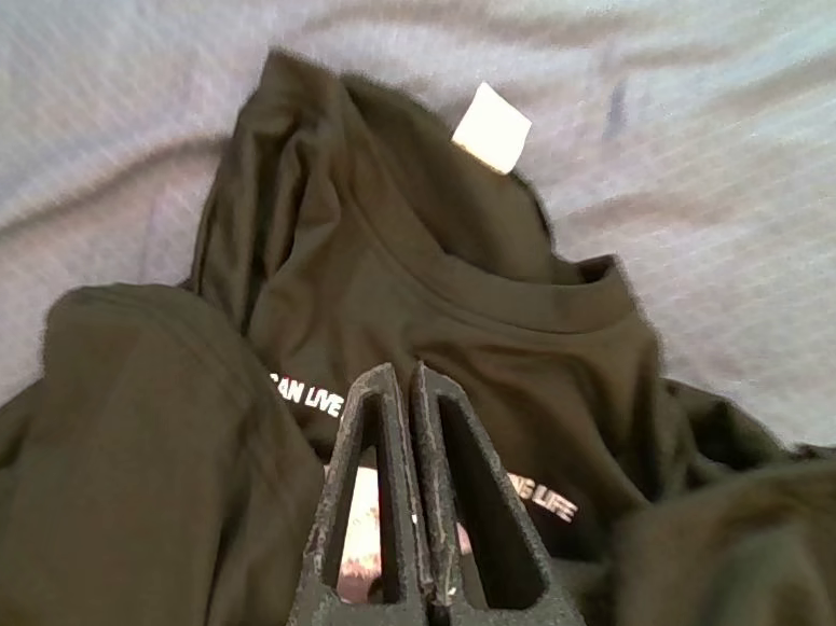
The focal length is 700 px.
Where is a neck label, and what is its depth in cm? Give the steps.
Location: (492, 126)
Edges: (466, 110), (522, 149)
Apparent size = √((522 − 466)² + (149 − 110)²) = 68 px
Actual size ≈ 2.9 cm
Distance from the camera = focal length × actual size / apparent size = 700 × 2.9 / 68 = 29.9 cm
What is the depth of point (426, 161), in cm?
26.7
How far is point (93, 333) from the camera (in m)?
0.257
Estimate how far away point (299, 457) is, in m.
0.269
